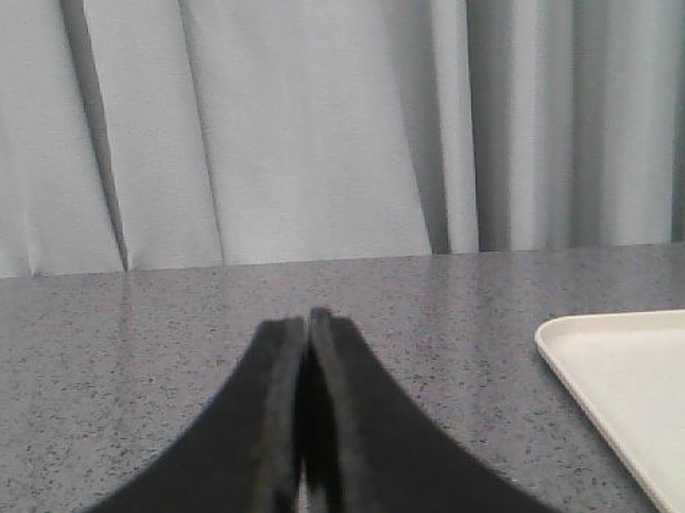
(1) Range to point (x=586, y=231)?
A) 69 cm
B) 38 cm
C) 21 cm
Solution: A)
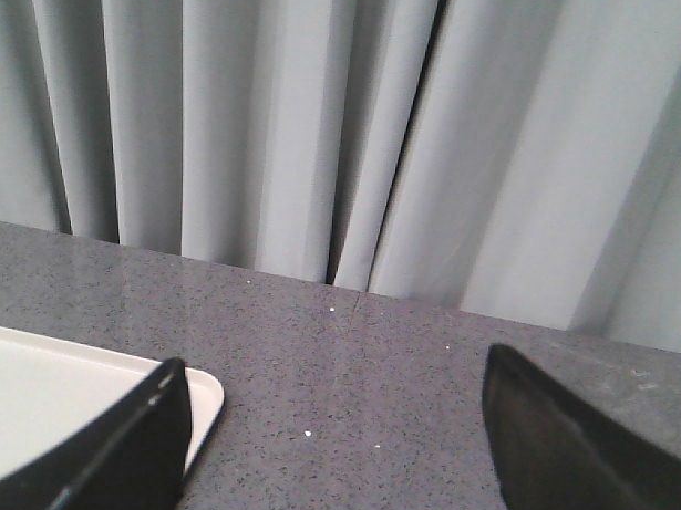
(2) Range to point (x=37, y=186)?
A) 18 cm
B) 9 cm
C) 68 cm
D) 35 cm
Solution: C)
